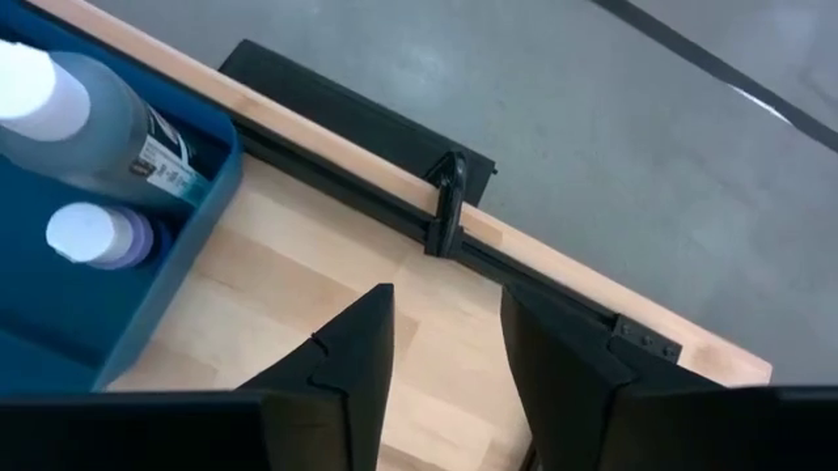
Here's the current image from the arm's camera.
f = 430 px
> Imagine wiping the image blank with a sideways stroke beginning at the left border. Does the white cap seen at (45, 98) vanish ahead of the centre point?
Yes.
> If the white cap seen at (45, 98) slid straight away from the gripper, which way would it move across this image, left or right?
Left.
> If the tall grey bottle seen at (85, 135) slid sideways at a constant speed, which way, left or right, would get it out of the photo later?
Right.
